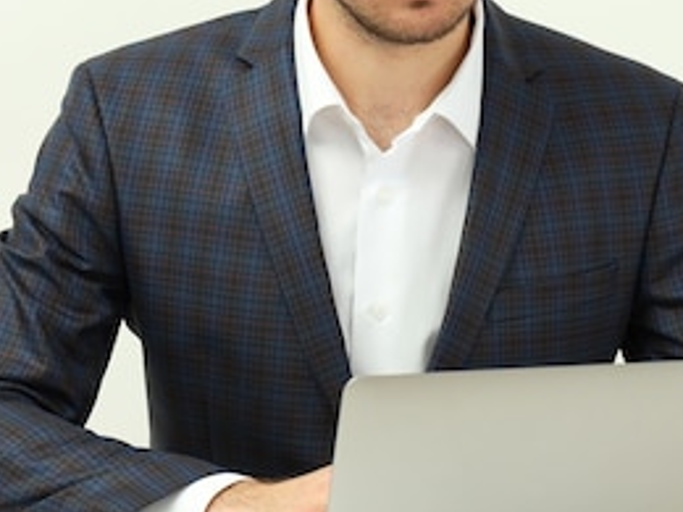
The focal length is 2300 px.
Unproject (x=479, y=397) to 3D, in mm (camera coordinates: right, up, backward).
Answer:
(98, -101, -1638)

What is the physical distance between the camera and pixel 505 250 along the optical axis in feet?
8.17

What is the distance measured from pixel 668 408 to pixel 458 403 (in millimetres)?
164

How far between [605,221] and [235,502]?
70cm

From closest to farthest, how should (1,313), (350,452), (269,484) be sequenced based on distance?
(350,452) < (269,484) < (1,313)

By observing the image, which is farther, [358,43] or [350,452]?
[358,43]

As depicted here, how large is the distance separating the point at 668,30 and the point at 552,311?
1.59 metres

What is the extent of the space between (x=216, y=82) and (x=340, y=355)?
337 millimetres

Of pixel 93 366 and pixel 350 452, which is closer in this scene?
pixel 350 452

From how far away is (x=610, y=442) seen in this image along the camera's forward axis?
1.68m

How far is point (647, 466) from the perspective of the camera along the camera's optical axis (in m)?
1.70

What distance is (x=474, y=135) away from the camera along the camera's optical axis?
8.28 ft

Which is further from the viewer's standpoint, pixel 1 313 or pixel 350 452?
pixel 1 313

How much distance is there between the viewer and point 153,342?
2602 mm

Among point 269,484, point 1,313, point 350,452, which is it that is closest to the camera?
point 350,452

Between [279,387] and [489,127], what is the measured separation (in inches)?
14.4

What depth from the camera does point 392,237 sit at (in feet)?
8.20

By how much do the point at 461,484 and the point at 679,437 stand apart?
0.17 meters

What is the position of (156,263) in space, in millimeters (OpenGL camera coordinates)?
(-203, -8, -2534)

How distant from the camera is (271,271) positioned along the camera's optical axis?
98.3 inches

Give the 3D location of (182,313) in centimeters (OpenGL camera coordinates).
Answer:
(-18, -6, -255)

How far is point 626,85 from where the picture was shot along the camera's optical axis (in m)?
2.61

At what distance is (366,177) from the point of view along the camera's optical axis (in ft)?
8.22
